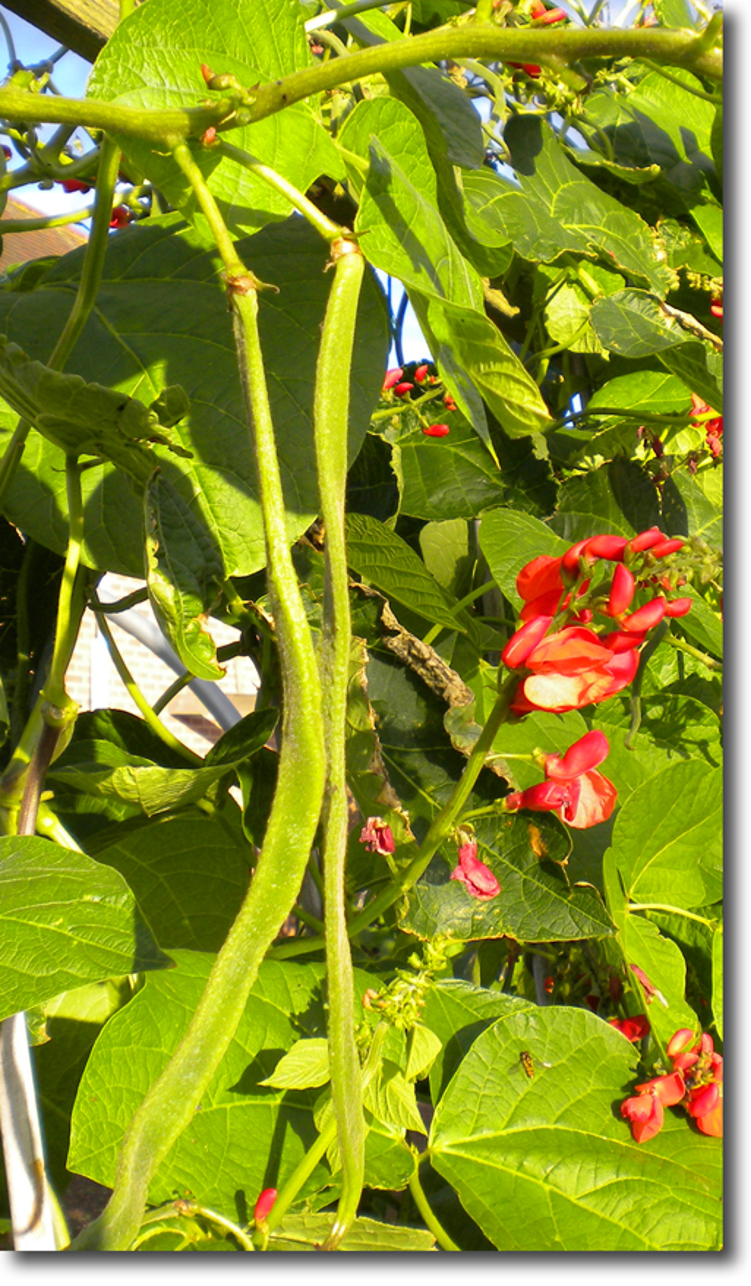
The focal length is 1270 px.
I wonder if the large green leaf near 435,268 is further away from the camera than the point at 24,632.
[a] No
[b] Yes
a
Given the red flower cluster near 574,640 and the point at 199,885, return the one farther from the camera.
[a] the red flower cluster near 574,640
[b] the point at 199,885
b
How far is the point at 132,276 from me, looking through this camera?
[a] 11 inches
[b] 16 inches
b
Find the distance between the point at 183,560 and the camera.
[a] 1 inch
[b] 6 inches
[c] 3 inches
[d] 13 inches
d
